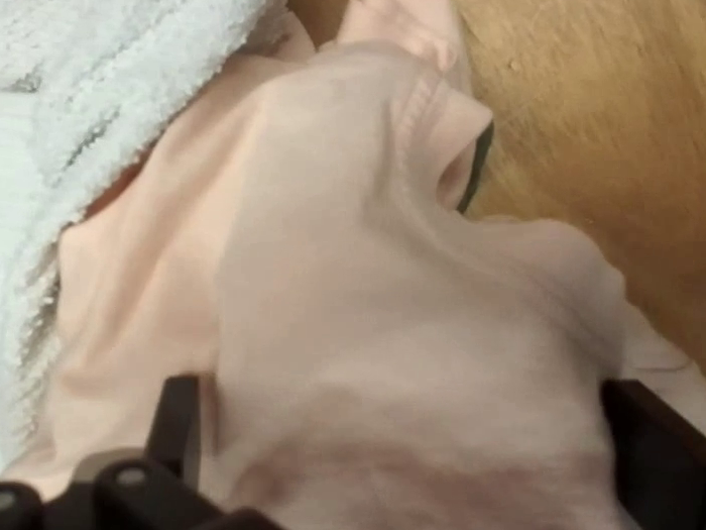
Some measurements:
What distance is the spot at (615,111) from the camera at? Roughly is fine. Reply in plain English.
The spot at (615,111) has a depth from the camera of 24 centimeters.
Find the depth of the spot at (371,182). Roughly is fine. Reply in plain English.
Seen from the camera, the spot at (371,182) lies at a depth of 16 centimeters.
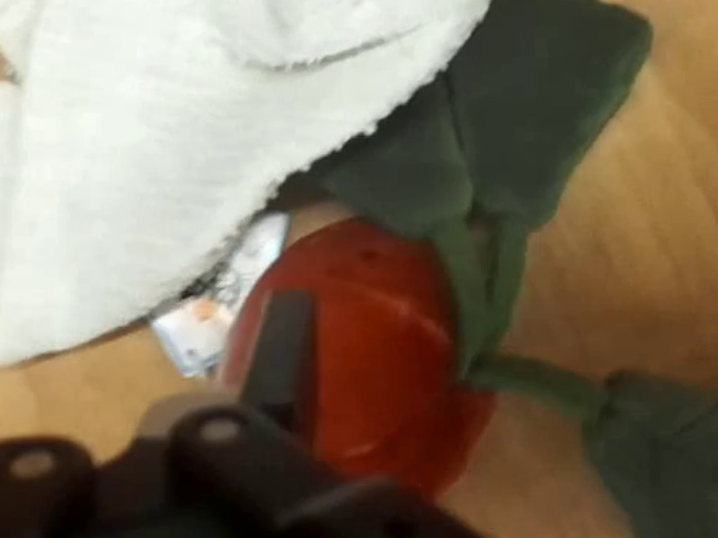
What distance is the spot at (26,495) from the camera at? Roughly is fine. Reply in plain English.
The spot at (26,495) has a depth from the camera of 11 centimeters.
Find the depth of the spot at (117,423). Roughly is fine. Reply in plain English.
Seen from the camera, the spot at (117,423) lies at a depth of 32 centimeters.
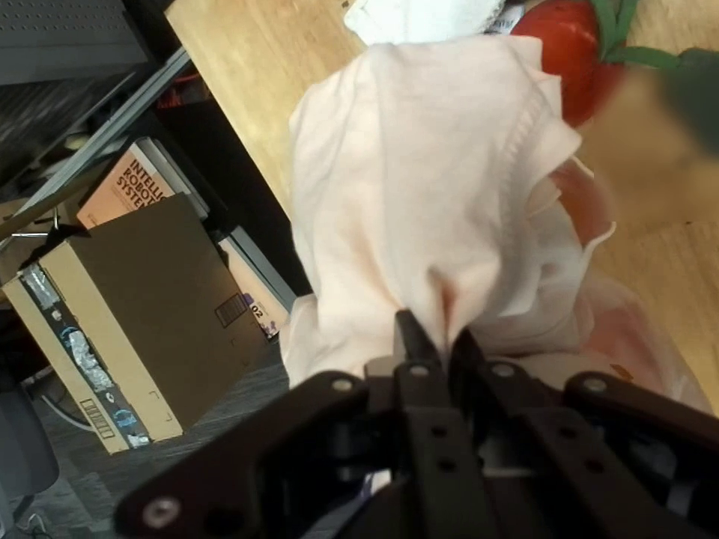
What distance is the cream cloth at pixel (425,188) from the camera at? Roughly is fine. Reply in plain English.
The cream cloth at pixel (425,188) has a depth from the camera of 15 centimeters.
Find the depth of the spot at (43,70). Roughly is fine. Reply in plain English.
Seen from the camera, the spot at (43,70) lies at a depth of 109 centimeters.
